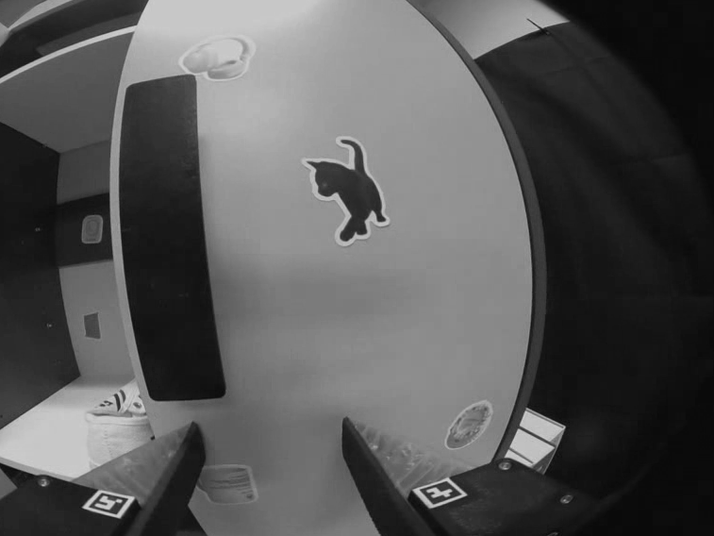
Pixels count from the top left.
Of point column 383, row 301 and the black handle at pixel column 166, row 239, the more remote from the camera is point column 383, row 301.
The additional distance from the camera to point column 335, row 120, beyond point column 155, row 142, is 41 mm.
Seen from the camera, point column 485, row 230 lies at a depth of 180 mm.
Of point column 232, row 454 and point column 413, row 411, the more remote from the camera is point column 413, row 411.
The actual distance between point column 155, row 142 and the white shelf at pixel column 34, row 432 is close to 358 mm.
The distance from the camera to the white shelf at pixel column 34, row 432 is 123 mm.
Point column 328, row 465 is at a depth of 145 mm.
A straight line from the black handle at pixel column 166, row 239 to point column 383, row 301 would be 109 mm long.
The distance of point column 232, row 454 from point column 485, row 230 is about 210 mm.
